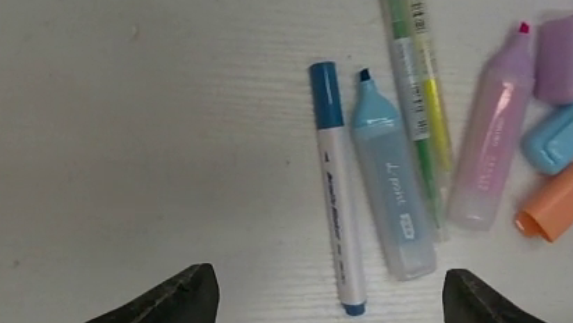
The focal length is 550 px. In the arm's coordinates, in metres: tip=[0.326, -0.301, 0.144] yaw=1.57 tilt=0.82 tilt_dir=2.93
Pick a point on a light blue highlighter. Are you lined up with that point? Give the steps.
Light blue highlighter: pixel (390, 192)
Going straight down, the gripper lands at: (282, 230)
Error right in the image ≈ 0.050 m
Error up in the image ≈ 0.019 m
Image right, in the arm's axes = (cos(yaw), sin(yaw)) = (cos(1.57), sin(1.57)) = (0.001, 1.000)
Image up, in the arm's axes = (-sin(yaw), cos(yaw)) = (-1.000, 0.001)
Move = error right × image right + error up × image up = 0.050 × (0.001, 1.000) + 0.019 × (-1.000, 0.001) = (-0.019, 0.050) m
Target = tip + move = (0.326, -0.301) + (-0.019, 0.050) = (0.307, -0.251) m
Distance to move = √((-0.019)² + 0.050²) = 0.053 m
Lined up (within 0.02 m)? 0.053 ≥ 0.02, so no
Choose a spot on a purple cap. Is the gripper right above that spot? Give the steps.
Purple cap: pixel (562, 57)
Going straight down, the gripper lands at: (282, 230)
Error right in the image ≈ 0.133 m
Error up in the image ≈ 0.084 m
Image right, in the arm's axes = (cos(yaw), sin(yaw)) = (cos(1.57), sin(1.57)) = (0.001, 1.000)
Image up, in the arm's axes = (-sin(yaw), cos(yaw)) = (-1.000, 0.001)
Move = error right × image right + error up × image up = 0.133 × (0.001, 1.000) + 0.084 × (-1.000, 0.001) = (-0.084, 0.133) m
Target = tip + move = (0.326, -0.301) + (-0.084, 0.133) = (0.242, -0.168) m
Distance to move = √((-0.084)² + 0.133²) = 0.157 m
Lined up (within 0.02 m)? 0.157 ≥ 0.02, so no
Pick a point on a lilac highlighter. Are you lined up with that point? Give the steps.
Lilac highlighter: pixel (490, 135)
Going straight down, the gripper lands at: (282, 230)
Error right in the image ≈ 0.099 m
Error up in the image ≈ 0.046 m
Image right, in the arm's axes = (cos(yaw), sin(yaw)) = (cos(1.57), sin(1.57)) = (0.001, 1.000)
Image up, in the arm's axes = (-sin(yaw), cos(yaw)) = (-1.000, 0.001)
Move = error right × image right + error up × image up = 0.099 × (0.001, 1.000) + 0.046 × (-1.000, 0.001) = (-0.046, 0.099) m
Target = tip + move = (0.326, -0.301) + (-0.046, 0.099) = (0.280, -0.202) m
Distance to move = √((-0.046)² + 0.099²) = 0.109 m
Lined up (within 0.02 m)? 0.109 ≥ 0.02, so no
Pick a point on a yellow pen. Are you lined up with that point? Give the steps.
Yellow pen: pixel (434, 110)
Going straight down, the gripper lands at: (282, 230)
Error right in the image ≈ 0.073 m
Error up in the image ≈ 0.058 m
Image right, in the arm's axes = (cos(yaw), sin(yaw)) = (cos(1.57), sin(1.57)) = (0.001, 1.000)
Image up, in the arm's axes = (-sin(yaw), cos(yaw)) = (-1.000, 0.001)
Move = error right × image right + error up × image up = 0.073 × (0.001, 1.000) + 0.058 × (-1.000, 0.001) = (-0.058, 0.073) m
Target = tip + move = (0.326, -0.301) + (-0.058, 0.073) = (0.268, -0.228) m
Distance to move = √((-0.058)² + 0.073²) = 0.093 m
Lined up (within 0.02 m)? 0.093 ≥ 0.02, so no
